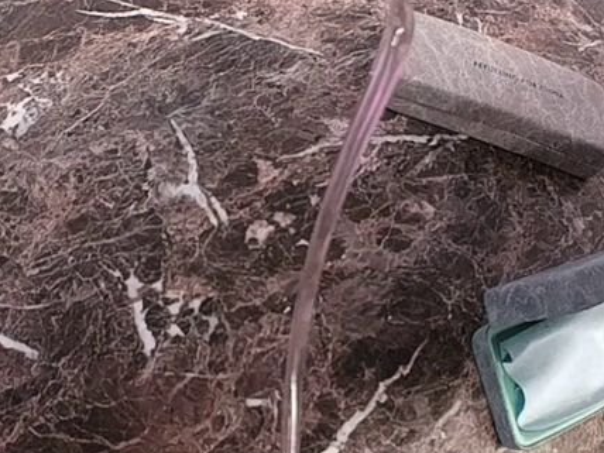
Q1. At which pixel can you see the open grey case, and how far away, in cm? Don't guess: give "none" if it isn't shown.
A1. (584,356), 23.0 cm

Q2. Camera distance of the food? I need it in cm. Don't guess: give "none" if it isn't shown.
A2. none

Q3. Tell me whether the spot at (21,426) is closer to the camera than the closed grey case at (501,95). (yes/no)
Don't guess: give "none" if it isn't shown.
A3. Yes

